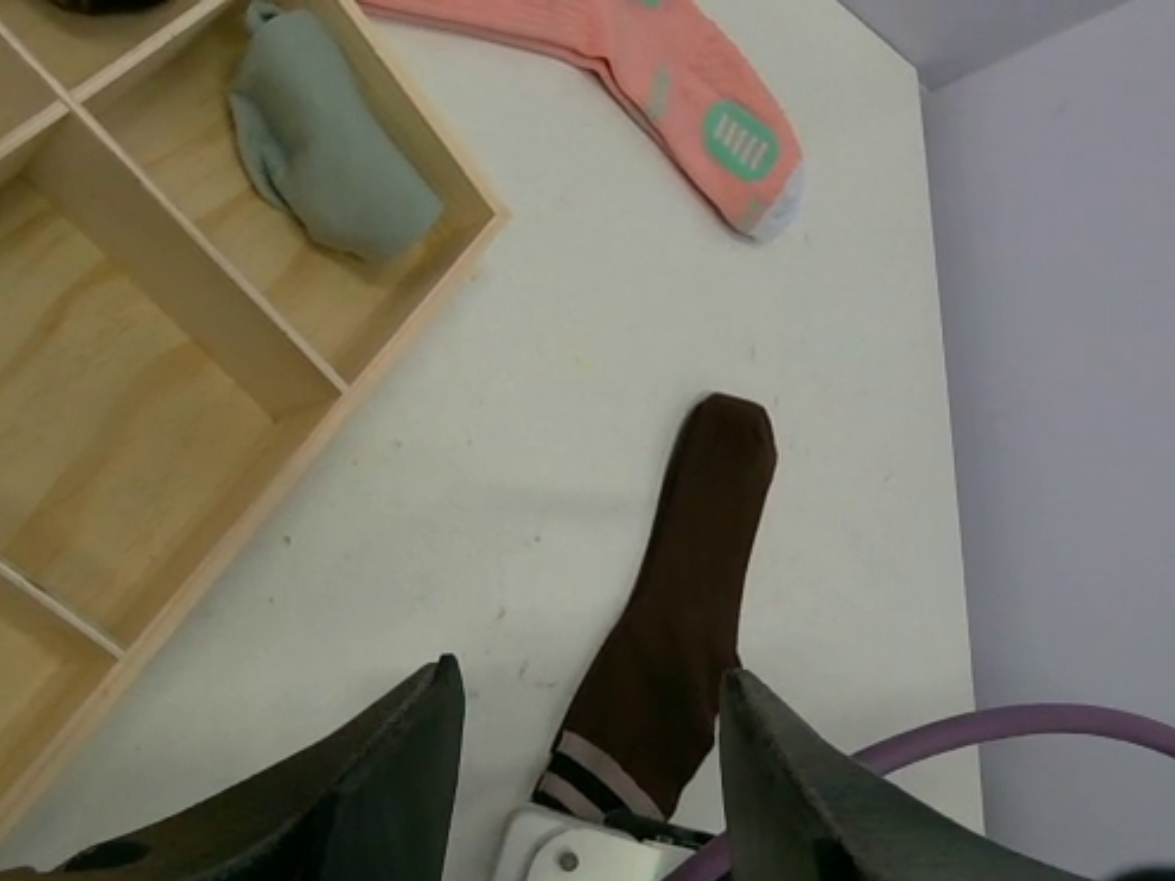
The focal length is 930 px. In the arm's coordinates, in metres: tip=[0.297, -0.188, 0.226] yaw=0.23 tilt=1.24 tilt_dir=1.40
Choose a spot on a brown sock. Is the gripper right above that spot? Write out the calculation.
Brown sock: at (637, 734)
Spot straight below the gripper: (101, 708)
Error right in the image ≈ 0.241 m
Error up in the image ≈ -0.004 m
Image right, in the arm's axes = (cos(yaw), sin(yaw)) = (cos(0.23), sin(0.23)) = (0.974, 0.228)
Image up, in the arm's axes = (-sin(yaw), cos(yaw)) = (-0.228, 0.974)
Move = error right × image right + error up × image up = 0.241 × (0.974, 0.228) + (-0.004) × (-0.228, 0.974) = (0.236, 0.051) m
Goal = tip + move = (0.297, -0.188) + (0.236, 0.051) = (0.533, -0.137) m
Distance to move = √(0.236² + 0.051²) = 0.241 m
Lined up (within 0.02 m)? 0.241 ≥ 0.02, so no
